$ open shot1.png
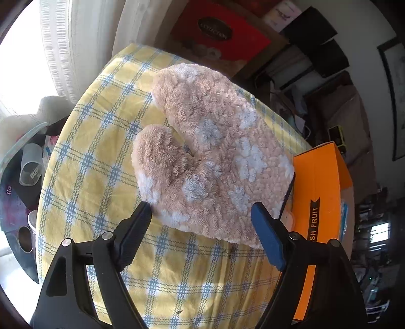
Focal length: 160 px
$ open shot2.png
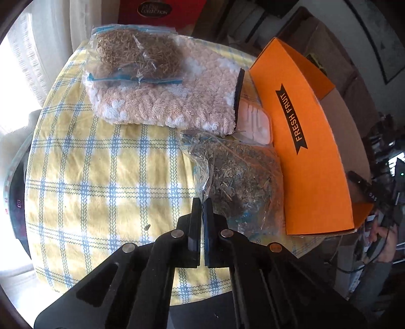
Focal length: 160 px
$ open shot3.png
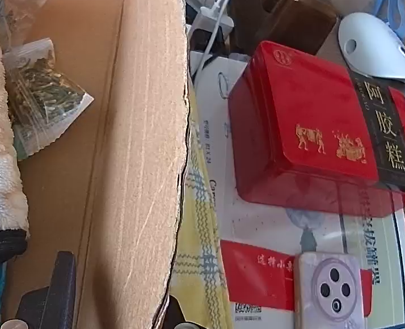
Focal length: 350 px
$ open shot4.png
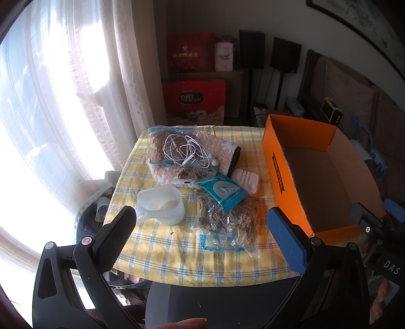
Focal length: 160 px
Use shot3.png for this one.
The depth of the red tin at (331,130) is 0.266 metres.
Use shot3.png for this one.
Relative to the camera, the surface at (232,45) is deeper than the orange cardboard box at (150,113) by 0.347 metres.
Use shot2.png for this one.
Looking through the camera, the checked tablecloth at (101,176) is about 0.124 metres away.
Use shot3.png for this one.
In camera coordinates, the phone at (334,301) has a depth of 0.269 metres.
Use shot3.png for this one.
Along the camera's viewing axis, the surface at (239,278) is 0.259 metres out.
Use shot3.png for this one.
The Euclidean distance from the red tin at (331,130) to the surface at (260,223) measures 0.096 metres.
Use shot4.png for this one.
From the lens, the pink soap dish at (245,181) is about 0.313 metres away.
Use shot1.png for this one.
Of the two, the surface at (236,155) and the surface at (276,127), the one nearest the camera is the surface at (236,155).
